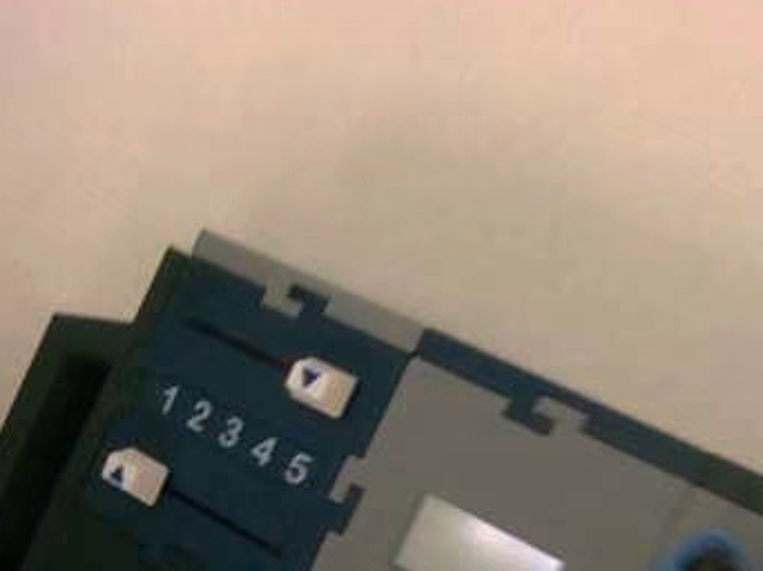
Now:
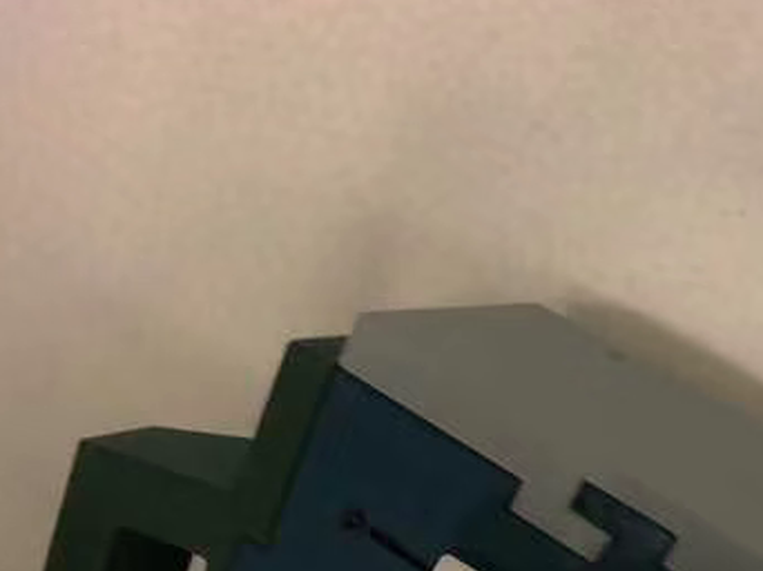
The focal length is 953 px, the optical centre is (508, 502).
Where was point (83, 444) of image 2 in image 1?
[55, 316]
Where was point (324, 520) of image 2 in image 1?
[176, 326]
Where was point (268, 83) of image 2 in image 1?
[177, 206]
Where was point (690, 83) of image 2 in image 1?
[388, 193]
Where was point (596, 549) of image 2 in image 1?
[296, 312]
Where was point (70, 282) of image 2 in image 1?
[41, 323]
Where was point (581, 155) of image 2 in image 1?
[336, 229]
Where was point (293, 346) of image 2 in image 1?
[168, 250]
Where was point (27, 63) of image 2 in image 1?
[36, 204]
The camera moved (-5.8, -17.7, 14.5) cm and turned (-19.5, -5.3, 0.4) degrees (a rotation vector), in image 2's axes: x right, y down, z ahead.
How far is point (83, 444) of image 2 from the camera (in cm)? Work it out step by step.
Match in image 1: (55, 316)
Lens distortion: small
With the camera's turn undone = (55, 316) rotated by (19.5, 5.3, -0.4) degrees = (105, -40)
Shift in y = -40 - 444 = -484 px
Pixels from centre = -40 - 502 = -542 px
Depth = (focal length · move down - pixels from centre · move ahead) / shift = (953 · (-17.7) - (-542) · 14.5) / (-484) = (-16868.1 - (-7859)) / (-484) = -9009.1 / (-484) = 18.6 cm
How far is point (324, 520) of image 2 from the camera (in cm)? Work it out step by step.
Match in image 1: (176, 326)
Lens distortion: small
With the camera's turn undone = (176, 326) rotated by (19.5, 5.3, -0.4) degrees = (234, -34)
Shift in y = -34 - 520 = -554 px
Pixels from centre = -34 - 502 = -536 px
Depth = (focal length · move down - pixels from centre · move ahead) / shift = (953 · (-17.7) - (-536) · 14.5) / (-554) = (-16868.1 - (-7772)) / (-554) = -9096.1 / (-554) = 16.4 cm
